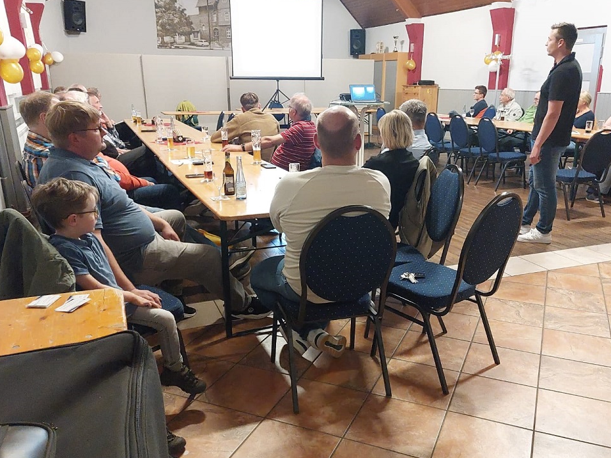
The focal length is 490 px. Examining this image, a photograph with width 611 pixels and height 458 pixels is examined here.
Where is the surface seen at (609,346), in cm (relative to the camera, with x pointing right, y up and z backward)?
(153, -59, -237)

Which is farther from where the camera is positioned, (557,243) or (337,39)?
(337,39)

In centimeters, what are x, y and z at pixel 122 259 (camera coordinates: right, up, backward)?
(-87, -14, -235)

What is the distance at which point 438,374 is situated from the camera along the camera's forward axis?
2.13m

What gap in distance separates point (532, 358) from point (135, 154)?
4020 mm

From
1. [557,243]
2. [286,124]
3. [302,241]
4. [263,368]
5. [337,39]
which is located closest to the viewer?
[302,241]

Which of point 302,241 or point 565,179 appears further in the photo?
point 565,179

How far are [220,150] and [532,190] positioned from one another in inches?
105

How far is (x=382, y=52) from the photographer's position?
1178 centimetres

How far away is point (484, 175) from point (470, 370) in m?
5.34

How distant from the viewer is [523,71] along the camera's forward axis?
27.7 feet

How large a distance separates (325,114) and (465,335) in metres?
1.38

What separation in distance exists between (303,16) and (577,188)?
5506 mm

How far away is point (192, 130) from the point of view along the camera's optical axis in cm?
555

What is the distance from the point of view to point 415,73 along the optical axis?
36.6ft

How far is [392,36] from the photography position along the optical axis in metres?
11.8

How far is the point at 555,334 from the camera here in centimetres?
250

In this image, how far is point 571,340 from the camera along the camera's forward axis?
2430 millimetres

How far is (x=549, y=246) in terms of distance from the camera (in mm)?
3838

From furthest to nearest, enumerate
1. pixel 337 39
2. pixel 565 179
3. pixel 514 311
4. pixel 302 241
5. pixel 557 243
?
pixel 337 39 > pixel 565 179 > pixel 557 243 > pixel 514 311 > pixel 302 241

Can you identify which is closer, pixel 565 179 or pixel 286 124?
pixel 565 179

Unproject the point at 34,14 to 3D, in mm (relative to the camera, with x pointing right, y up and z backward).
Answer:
(-4793, 3795, -8977)

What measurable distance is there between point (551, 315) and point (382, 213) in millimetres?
1425
